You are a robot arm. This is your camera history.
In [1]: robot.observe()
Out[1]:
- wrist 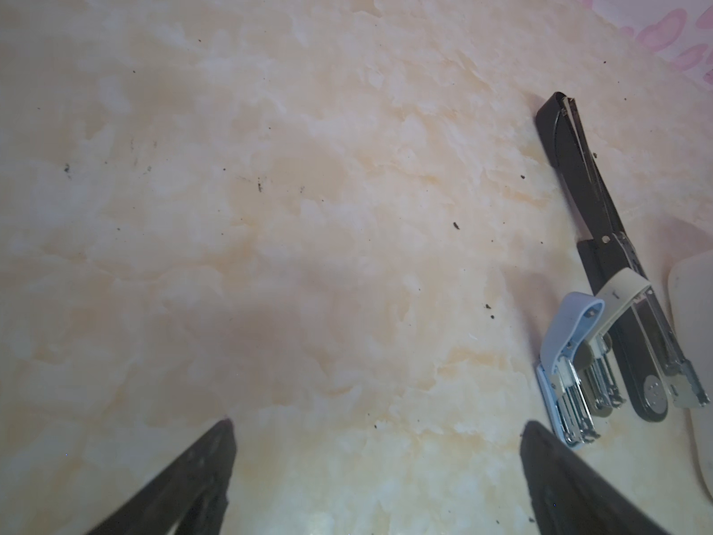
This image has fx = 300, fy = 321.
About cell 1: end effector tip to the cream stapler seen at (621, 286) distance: 19.2cm
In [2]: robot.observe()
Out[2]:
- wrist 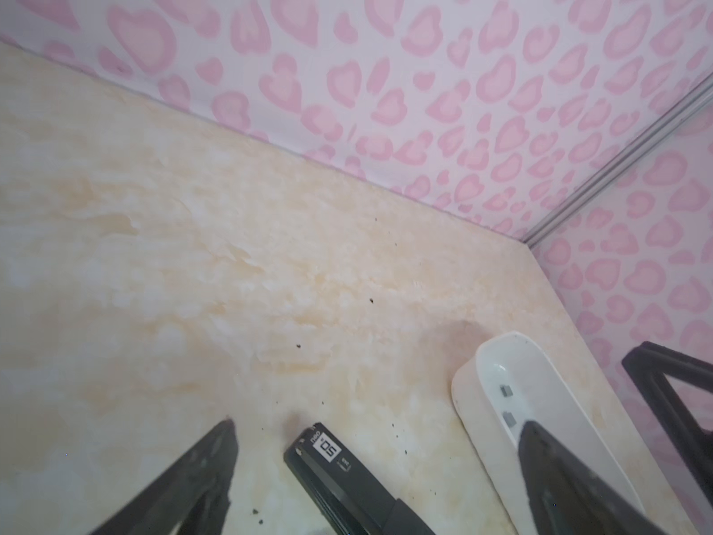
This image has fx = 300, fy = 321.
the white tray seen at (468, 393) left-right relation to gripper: right
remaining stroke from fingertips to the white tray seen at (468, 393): 18.1cm
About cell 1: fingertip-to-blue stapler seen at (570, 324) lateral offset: 12.7cm to the right
